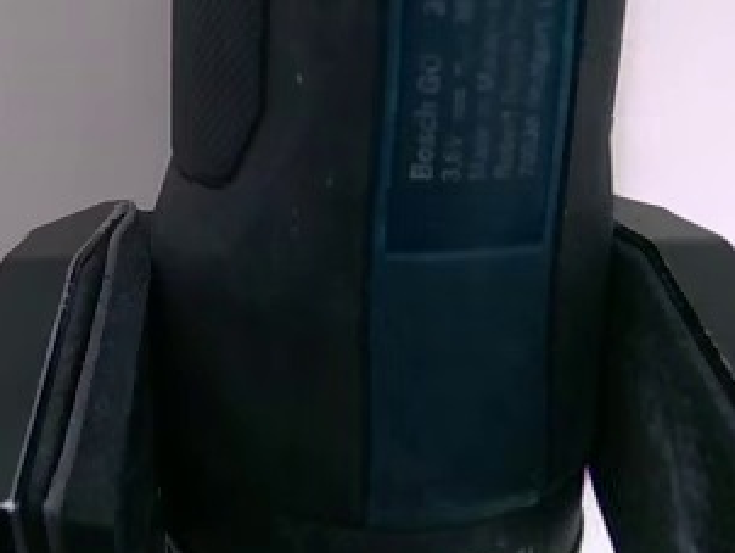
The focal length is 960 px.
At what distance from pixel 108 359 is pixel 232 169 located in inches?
0.63

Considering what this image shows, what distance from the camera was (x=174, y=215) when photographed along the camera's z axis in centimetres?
7.5

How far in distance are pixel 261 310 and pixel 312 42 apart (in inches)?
0.79

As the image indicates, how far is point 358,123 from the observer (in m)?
0.063

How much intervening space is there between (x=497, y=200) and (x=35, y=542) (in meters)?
0.037

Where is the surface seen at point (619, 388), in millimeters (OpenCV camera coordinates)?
(21, 9, 82)

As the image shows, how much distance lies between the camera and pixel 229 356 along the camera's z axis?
0.238 ft

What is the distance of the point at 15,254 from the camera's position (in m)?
0.076

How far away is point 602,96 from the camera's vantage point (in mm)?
70

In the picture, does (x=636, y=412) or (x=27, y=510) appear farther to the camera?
(x=636, y=412)

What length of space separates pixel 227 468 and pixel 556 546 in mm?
27

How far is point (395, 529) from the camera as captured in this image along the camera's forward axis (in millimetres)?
75

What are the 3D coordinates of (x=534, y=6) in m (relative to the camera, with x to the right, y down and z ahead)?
(0.011, -0.018, 0.063)

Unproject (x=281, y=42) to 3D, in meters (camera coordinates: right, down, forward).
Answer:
(-0.006, -0.016, 0.063)

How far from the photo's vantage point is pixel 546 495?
7.9 cm

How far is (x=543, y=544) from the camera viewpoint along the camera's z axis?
80mm

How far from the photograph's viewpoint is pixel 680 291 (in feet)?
0.246
